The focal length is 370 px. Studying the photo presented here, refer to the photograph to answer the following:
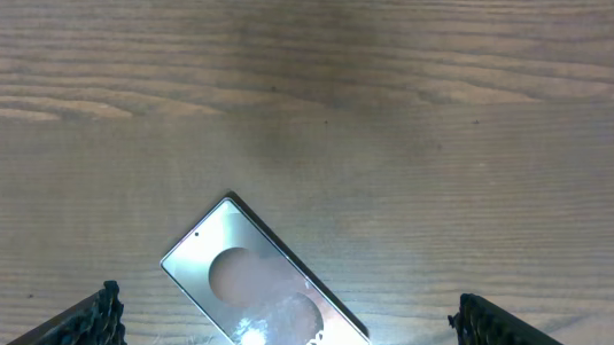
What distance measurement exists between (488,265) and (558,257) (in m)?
0.060

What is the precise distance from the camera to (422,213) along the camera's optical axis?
30.8 centimetres

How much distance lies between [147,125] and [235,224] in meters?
0.112

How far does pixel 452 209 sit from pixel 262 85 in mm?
189

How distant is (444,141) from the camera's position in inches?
12.45

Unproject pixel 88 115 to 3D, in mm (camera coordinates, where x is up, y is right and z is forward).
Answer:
(48, -182, 307)

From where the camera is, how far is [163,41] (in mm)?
317

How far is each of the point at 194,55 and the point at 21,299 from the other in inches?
9.57

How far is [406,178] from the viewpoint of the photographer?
1.021 feet

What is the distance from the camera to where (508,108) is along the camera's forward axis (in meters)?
0.322

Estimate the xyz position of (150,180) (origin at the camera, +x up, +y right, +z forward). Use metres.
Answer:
(-0.007, -0.128, 0.303)

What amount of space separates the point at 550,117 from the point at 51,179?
0.422m

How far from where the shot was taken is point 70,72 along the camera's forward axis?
0.311m

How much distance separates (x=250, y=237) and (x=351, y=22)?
0.202m

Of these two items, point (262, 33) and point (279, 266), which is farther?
point (262, 33)

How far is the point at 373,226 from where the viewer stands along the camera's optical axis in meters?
0.306

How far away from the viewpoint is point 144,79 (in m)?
0.312

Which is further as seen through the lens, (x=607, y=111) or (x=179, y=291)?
(x=607, y=111)

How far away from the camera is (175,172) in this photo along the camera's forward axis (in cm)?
30.4

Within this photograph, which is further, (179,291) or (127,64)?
(127,64)

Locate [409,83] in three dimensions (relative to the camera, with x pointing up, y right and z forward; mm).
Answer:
(76, 87, 321)
